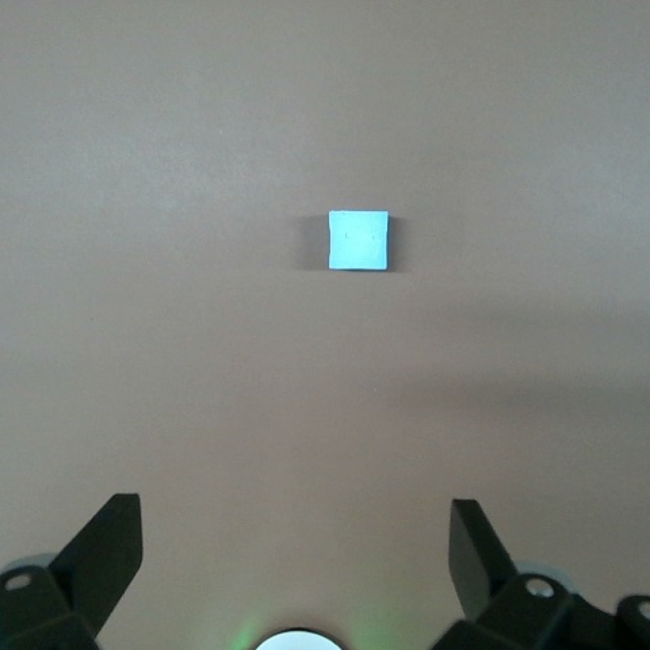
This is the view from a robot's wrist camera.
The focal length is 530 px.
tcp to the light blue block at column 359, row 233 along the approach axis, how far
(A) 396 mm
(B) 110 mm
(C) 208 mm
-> A
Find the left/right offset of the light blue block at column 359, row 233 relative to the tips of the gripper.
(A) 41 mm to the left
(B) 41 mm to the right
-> B
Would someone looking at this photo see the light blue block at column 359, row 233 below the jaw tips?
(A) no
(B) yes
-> A
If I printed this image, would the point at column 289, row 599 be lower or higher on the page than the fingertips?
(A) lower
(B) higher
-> A
